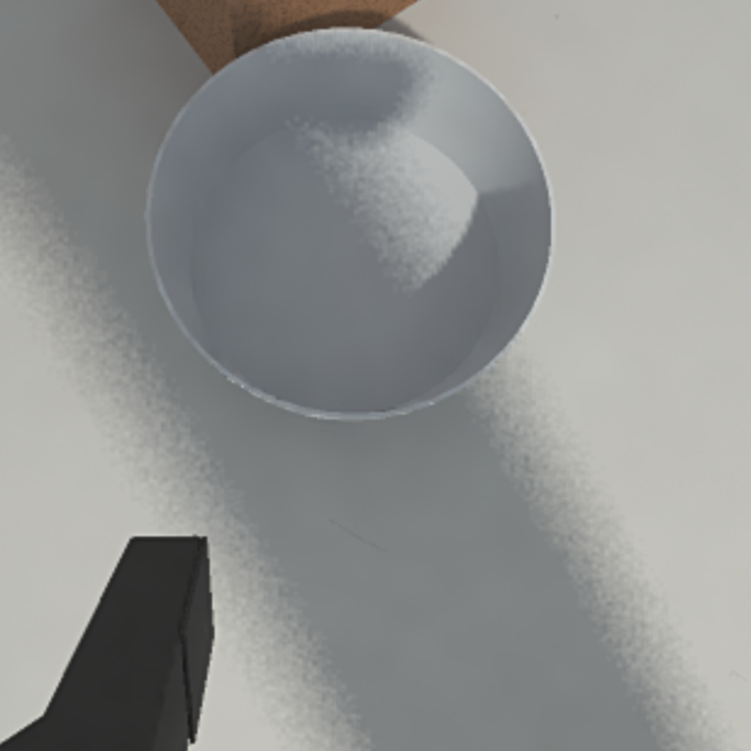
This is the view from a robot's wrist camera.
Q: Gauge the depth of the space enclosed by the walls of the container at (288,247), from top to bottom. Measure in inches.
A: 2.0
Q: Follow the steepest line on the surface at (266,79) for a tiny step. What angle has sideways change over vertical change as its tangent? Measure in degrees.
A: 6
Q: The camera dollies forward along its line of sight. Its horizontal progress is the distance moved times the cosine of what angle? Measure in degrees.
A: 79
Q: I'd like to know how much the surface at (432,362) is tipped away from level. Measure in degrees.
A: 0
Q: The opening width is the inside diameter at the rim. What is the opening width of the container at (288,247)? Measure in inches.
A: 5.0
